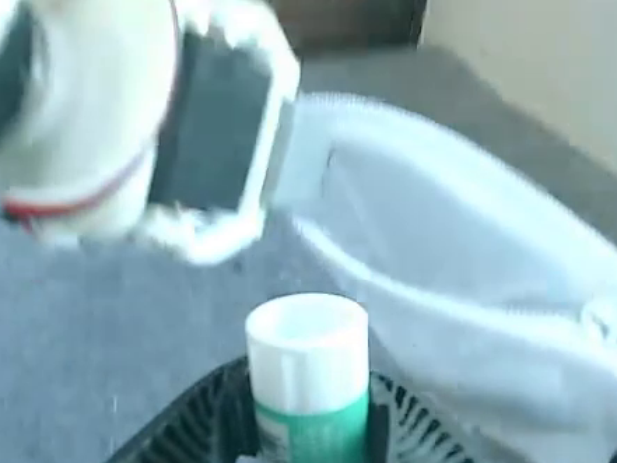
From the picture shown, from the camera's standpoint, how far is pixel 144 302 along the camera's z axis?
0.385 meters

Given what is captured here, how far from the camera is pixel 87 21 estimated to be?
12.0cm

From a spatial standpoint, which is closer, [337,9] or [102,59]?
[102,59]

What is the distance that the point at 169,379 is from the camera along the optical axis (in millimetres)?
341

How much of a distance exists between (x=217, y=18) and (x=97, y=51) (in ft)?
0.077

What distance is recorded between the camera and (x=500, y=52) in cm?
65.5

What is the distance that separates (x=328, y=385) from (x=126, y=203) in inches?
2.06

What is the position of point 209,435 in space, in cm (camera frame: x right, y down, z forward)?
(-1.6, 3.3, 10.1)

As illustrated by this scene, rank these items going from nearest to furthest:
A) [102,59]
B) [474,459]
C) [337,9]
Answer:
[474,459] < [102,59] < [337,9]

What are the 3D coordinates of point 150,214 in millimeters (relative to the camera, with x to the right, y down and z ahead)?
(-32, -3, 128)

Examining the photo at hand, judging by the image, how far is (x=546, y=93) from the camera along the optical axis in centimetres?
60.9

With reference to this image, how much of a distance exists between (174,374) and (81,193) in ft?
0.782

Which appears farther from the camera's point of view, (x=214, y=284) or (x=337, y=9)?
(x=337, y=9)

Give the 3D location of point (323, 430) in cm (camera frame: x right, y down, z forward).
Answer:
(0.3, 3.5, 10.8)

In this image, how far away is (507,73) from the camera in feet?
2.135

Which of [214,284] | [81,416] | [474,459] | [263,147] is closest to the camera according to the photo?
[474,459]

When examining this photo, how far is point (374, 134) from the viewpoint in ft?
0.637

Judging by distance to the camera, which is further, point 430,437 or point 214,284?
point 214,284

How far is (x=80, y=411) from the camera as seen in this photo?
0.322m

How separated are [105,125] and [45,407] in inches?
9.83

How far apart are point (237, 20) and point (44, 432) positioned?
258 millimetres

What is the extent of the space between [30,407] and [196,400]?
0.253m

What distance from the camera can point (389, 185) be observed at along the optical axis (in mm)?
196
